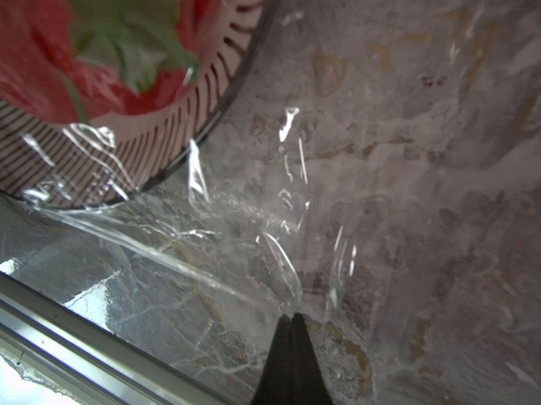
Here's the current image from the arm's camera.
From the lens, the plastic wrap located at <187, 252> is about 5.2 inches away.
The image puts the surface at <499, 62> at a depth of 2.6 inches.
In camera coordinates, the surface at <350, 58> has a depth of 3.1 inches.
